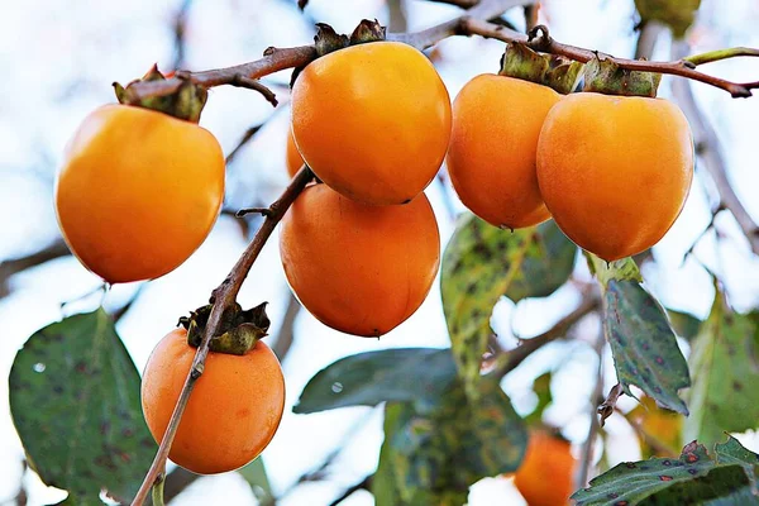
Looking at the persimmon at (138,191), how wide is it?
2.6 inches
Looking at this photo, what's the depth of the fruit stem at (215,320)?
25.8 inches
I want to know how far the persimmon calyx at (167,103) is from the camera.
23.5 inches
